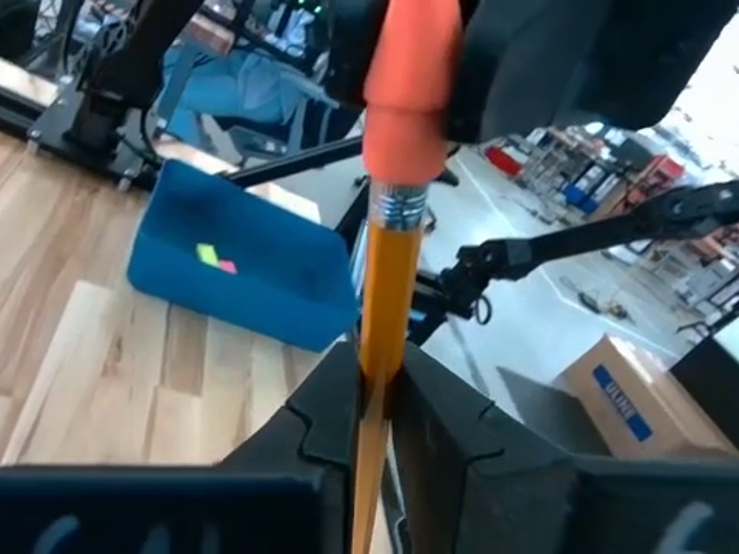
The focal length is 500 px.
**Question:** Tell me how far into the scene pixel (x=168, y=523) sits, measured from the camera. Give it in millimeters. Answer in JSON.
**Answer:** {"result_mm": 34}

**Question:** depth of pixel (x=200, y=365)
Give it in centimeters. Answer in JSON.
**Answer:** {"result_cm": 47.1}

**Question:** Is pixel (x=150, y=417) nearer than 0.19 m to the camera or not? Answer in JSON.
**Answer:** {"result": false}

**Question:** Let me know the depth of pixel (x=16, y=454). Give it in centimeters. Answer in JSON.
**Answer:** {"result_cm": 31.7}

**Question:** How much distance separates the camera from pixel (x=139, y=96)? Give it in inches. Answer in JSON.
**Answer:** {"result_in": 22.8}

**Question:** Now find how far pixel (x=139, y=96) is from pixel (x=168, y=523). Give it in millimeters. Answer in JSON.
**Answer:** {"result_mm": 648}

